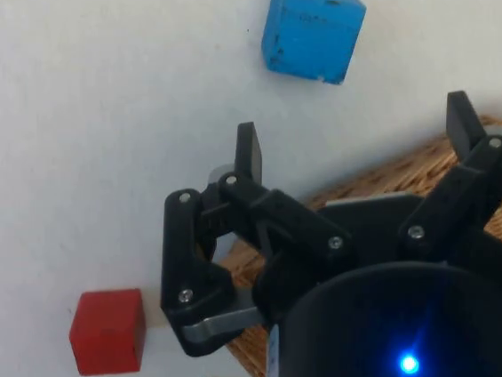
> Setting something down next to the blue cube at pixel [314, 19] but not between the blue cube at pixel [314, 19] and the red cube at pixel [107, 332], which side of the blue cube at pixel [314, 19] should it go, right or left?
Right.
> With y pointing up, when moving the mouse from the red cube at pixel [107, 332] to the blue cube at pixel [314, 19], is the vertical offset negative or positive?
Positive.
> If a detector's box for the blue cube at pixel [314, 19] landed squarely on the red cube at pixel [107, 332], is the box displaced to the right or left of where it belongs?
Left.
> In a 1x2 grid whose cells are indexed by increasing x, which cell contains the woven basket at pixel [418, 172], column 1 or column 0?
Column 1.
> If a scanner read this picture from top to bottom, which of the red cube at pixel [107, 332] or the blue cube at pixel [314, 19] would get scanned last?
The red cube.
